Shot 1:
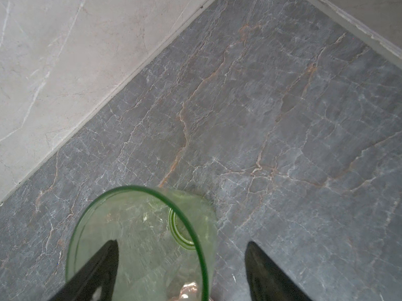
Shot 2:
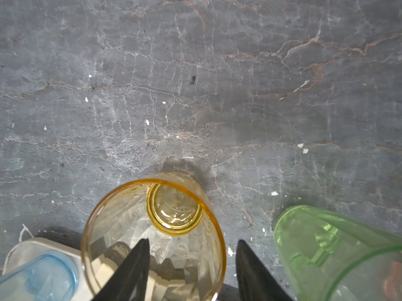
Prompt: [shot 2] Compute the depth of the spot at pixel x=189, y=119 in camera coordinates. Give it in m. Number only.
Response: 0.180

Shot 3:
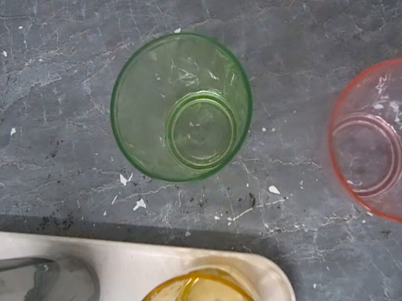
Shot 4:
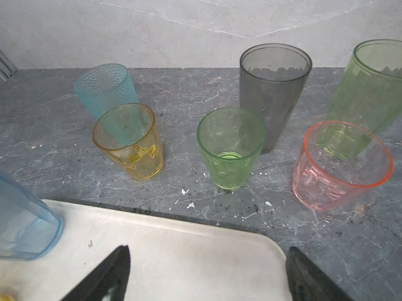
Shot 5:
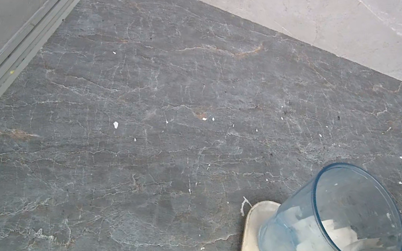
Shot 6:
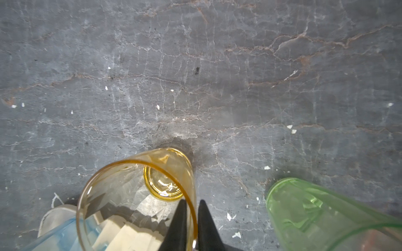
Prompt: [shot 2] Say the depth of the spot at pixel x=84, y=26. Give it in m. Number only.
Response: 0.177

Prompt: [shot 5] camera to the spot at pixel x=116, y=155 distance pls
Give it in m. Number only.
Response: 0.331

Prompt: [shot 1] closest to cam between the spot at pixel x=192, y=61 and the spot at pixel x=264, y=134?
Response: spot at pixel x=264, y=134

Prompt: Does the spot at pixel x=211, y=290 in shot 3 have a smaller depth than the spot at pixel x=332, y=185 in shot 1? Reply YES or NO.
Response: NO

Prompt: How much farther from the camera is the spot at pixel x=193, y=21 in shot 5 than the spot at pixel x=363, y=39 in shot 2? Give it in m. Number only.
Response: 0.330

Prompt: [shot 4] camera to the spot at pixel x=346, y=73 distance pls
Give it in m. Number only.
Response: 0.222

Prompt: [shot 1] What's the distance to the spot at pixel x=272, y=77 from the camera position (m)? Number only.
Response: 0.227

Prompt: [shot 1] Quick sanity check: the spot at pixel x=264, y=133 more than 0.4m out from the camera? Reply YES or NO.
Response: NO

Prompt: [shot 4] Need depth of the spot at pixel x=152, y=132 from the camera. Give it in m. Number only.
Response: 0.244

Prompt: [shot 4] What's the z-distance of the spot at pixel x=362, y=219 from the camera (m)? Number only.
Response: 0.235

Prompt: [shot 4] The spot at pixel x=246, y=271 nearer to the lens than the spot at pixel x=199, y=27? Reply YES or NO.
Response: YES

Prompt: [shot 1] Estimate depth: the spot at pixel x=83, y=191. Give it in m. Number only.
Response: 0.259

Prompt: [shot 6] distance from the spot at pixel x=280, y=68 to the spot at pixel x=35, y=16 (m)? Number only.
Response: 0.321

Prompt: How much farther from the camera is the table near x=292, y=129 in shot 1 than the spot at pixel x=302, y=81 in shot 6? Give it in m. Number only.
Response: 0.048

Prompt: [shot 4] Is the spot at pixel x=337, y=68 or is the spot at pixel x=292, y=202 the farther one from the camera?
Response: spot at pixel x=337, y=68

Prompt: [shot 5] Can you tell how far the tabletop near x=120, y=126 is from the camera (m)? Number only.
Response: 0.354

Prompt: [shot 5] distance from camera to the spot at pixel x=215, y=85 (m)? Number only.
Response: 0.432

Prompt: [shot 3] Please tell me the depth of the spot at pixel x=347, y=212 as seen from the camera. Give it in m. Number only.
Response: 0.262

